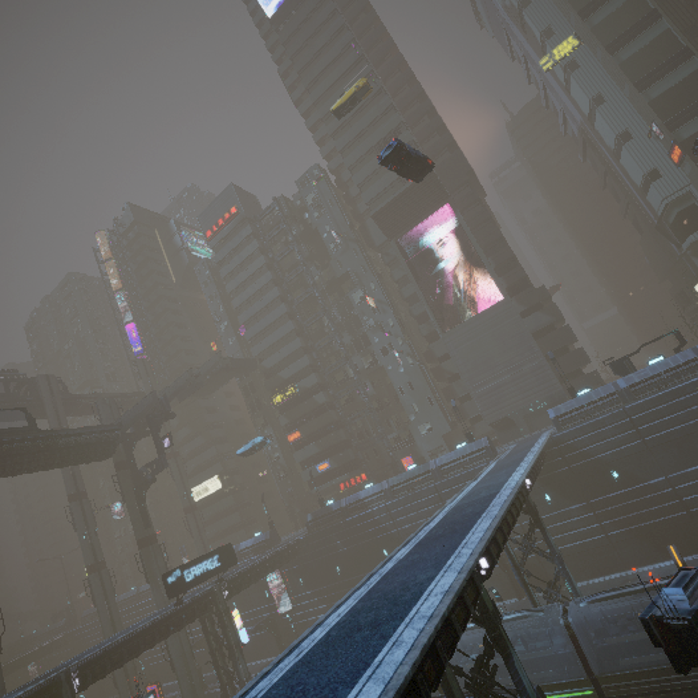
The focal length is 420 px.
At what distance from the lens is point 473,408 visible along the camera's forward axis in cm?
5482

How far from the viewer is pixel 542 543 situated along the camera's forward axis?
3734 centimetres

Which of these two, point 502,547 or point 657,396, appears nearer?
point 502,547

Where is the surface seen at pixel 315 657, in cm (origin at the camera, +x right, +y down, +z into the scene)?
(-81, 737, 969)

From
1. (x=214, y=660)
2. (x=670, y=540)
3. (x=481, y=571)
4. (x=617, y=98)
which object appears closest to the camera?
(x=481, y=571)

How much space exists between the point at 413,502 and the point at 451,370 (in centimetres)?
1961

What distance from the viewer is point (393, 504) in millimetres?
44236

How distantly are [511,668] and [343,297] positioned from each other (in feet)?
175

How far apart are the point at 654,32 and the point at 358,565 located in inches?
2696

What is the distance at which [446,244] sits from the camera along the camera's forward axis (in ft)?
244

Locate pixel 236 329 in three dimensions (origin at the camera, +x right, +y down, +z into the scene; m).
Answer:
(-19.22, -3.11, 72.46)

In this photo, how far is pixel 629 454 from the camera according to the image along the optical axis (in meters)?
34.8

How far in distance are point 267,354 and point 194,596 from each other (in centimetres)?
3712

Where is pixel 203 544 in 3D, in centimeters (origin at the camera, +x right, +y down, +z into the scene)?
(-2208, 2983, 6231)

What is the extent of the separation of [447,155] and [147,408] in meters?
50.2

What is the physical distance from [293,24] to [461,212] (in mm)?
37941

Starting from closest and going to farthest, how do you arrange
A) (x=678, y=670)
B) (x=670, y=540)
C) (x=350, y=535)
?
(x=678, y=670) < (x=670, y=540) < (x=350, y=535)

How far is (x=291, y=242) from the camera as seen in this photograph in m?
68.5

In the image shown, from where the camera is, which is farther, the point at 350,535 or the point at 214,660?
the point at 350,535

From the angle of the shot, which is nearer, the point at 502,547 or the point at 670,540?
the point at 502,547

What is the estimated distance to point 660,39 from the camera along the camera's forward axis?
166 feet

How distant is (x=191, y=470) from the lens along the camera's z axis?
75428 mm

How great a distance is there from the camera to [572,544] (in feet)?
119
